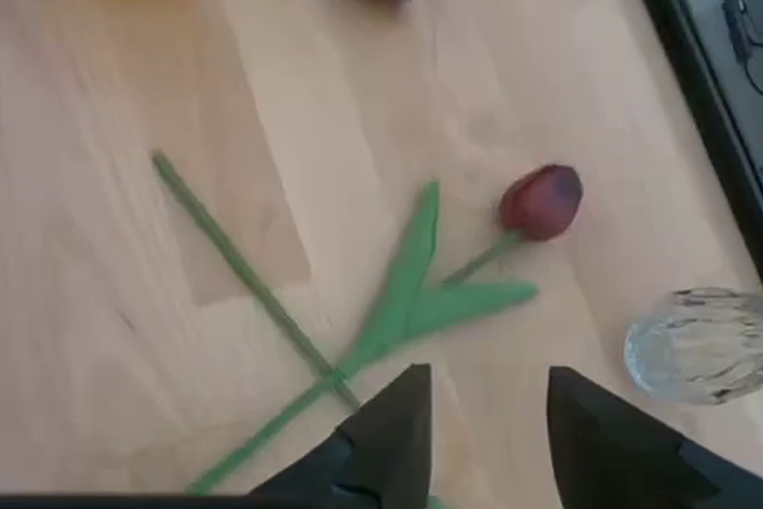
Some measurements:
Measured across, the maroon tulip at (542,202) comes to 0.046 meters.
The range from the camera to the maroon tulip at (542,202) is 0.261 meters.
